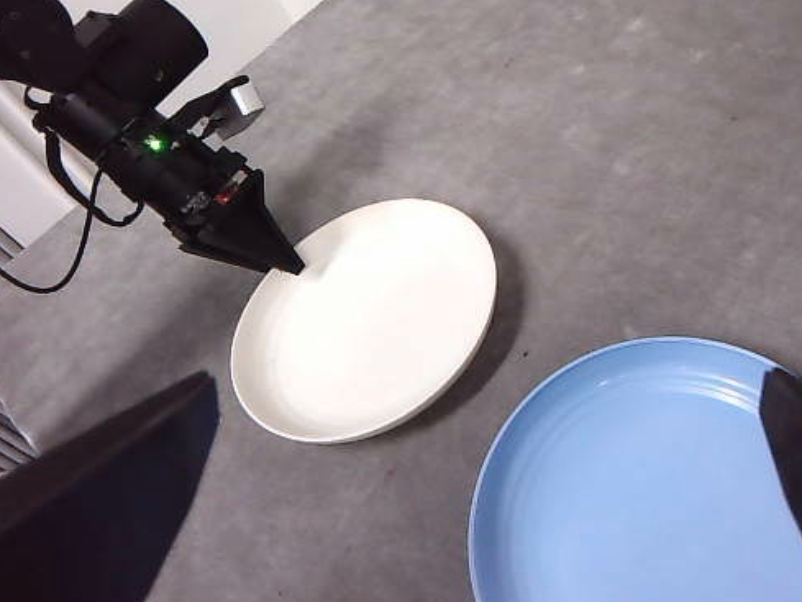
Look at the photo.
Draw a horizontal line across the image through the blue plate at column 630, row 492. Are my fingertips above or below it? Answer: Above.
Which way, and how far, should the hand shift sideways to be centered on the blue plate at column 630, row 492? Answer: Right: 0.074 meters.
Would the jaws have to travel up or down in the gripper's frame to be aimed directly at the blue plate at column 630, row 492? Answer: Down.
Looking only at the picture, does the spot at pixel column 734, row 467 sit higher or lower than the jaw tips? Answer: Lower.
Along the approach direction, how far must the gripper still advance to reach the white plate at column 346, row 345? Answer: About 0.347 meters.
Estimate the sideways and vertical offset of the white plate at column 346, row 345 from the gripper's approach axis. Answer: Left: 0.100 meters, down: 0.201 meters.
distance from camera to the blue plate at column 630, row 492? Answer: About 0.388 meters.
